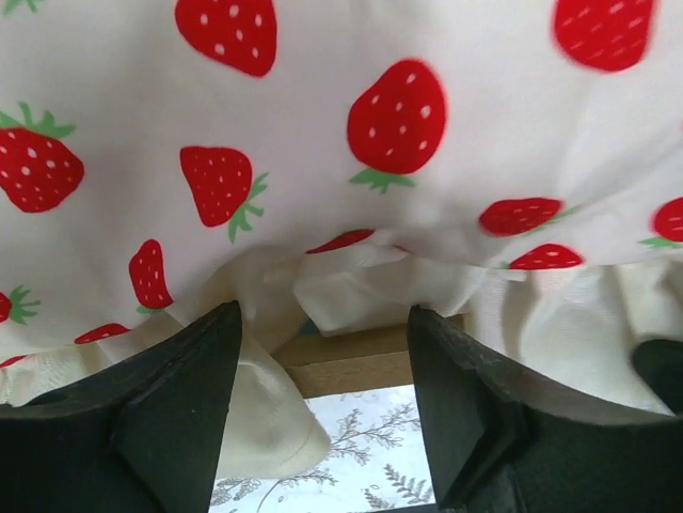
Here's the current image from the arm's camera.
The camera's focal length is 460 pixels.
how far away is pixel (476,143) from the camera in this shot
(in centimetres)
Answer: 9.0 centimetres
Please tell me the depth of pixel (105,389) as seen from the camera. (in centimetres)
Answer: 7.8 centimetres
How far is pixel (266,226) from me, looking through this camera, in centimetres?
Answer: 10.7 centimetres
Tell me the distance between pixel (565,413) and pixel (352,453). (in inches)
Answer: 9.3 inches
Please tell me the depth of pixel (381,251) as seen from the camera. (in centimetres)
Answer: 13.1 centimetres
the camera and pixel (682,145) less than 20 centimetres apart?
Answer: yes
